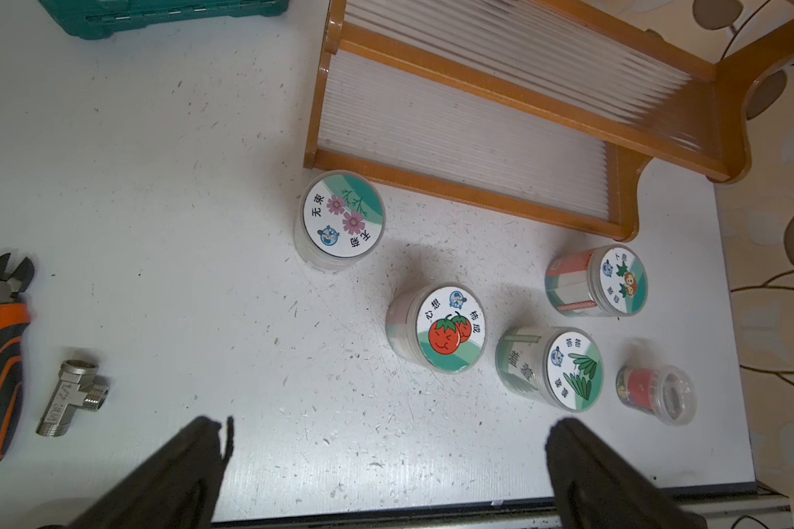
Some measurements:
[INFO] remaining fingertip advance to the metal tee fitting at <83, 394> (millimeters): 141
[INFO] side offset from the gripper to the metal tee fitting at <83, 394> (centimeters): 26 to the left
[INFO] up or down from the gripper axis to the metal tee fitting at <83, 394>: down
